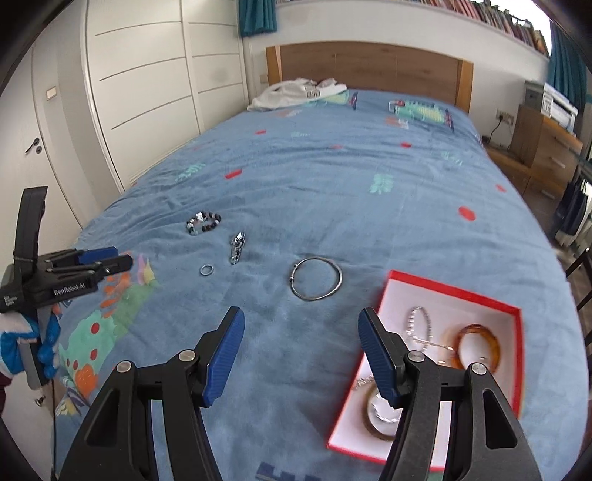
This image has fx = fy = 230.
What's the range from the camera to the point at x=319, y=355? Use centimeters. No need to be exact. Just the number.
22
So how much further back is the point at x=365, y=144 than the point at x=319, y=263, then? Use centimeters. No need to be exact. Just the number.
32
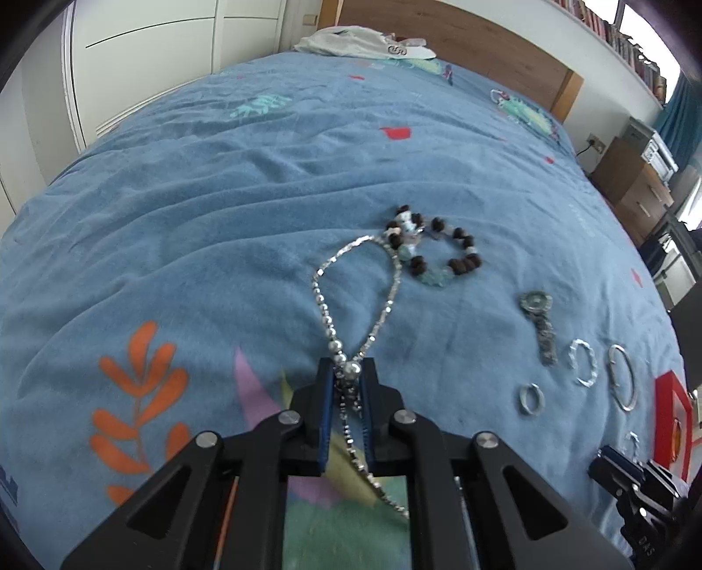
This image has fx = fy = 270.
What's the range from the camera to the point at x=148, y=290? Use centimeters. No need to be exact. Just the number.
12
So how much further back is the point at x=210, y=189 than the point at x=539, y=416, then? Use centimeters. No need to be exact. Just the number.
5
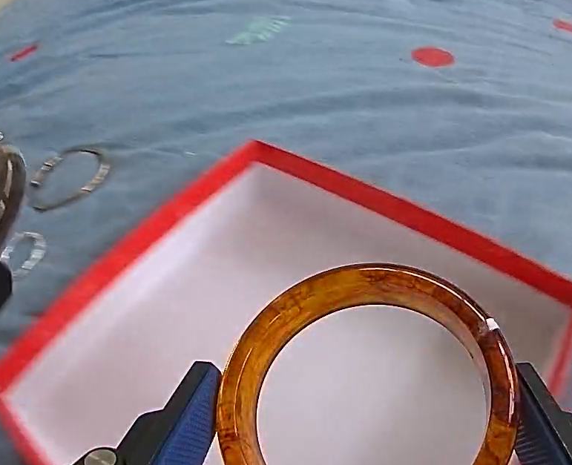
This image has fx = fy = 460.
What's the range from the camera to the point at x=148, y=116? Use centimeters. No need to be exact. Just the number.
37
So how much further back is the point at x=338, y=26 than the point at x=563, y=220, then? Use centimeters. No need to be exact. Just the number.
25
